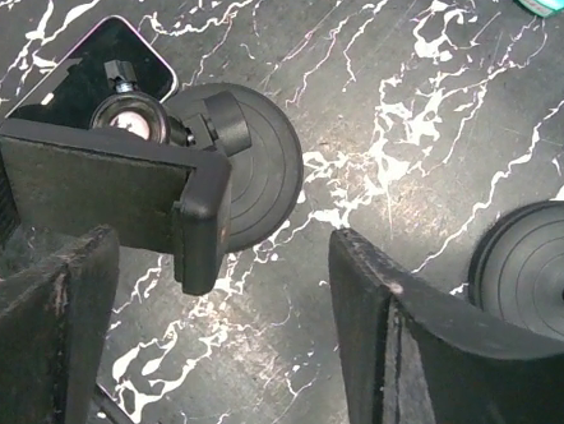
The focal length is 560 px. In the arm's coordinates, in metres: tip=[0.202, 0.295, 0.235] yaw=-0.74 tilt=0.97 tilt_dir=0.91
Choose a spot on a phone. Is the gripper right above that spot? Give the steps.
Phone: pixel (63, 102)
Spot straight below the gripper: (220, 238)
Error right in the image ≈ -0.142 m
Error up in the image ≈ 0.087 m
Image right, in the arm's axes = (cos(yaw), sin(yaw)) = (cos(-0.74), sin(-0.74)) = (0.738, -0.674)
Image up, in the arm's axes = (-sin(yaw), cos(yaw)) = (0.674, 0.738)
Move = error right · image right + error up · image up = -0.142 · (0.738, -0.674) + 0.087 · (0.674, 0.738) = (-0.046, 0.160) m
Target = tip + move = (0.202, 0.295) + (-0.046, 0.160) = (0.156, 0.455) m
Length of the move = √((-0.046)² + 0.160²) = 0.166 m
Lined up (within 0.02 m)? 0.166 ≥ 0.02, so no
